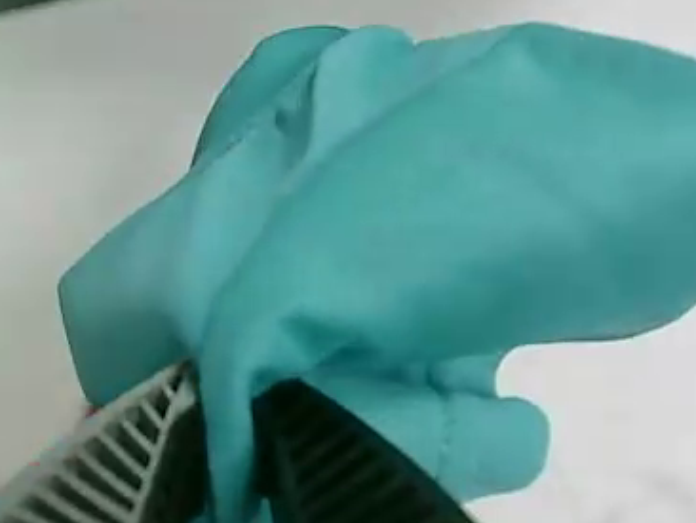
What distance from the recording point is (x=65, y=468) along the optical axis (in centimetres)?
10.0

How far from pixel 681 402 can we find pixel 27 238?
299 mm

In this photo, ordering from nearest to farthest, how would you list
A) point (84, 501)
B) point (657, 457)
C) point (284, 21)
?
point (84, 501) < point (657, 457) < point (284, 21)

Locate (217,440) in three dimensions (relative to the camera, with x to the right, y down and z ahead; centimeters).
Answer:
(-1.9, 2.6, 12.5)

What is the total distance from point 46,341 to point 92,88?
136 millimetres

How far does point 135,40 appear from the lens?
1.447 feet

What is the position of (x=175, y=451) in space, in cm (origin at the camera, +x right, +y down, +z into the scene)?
(-2.3, 2.5, 11.2)

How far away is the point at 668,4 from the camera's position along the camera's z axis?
1.249 ft

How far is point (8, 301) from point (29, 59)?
0.456 ft

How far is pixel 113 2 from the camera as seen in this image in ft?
1.486

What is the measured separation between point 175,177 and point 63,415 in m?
0.122

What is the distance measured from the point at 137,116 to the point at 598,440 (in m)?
0.259

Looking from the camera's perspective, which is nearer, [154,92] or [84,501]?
[84,501]

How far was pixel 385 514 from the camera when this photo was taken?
0.328 feet

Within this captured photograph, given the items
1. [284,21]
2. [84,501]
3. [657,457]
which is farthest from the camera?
[284,21]

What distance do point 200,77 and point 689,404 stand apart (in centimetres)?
26.2

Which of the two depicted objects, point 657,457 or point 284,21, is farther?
point 284,21

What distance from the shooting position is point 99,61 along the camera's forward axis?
44.2 centimetres

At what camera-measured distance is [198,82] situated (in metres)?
0.423

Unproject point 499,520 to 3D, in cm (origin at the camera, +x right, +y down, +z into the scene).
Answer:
(5.5, 9.5, 32.9)

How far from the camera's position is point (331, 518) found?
0.331 feet

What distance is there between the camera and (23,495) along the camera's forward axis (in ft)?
0.310
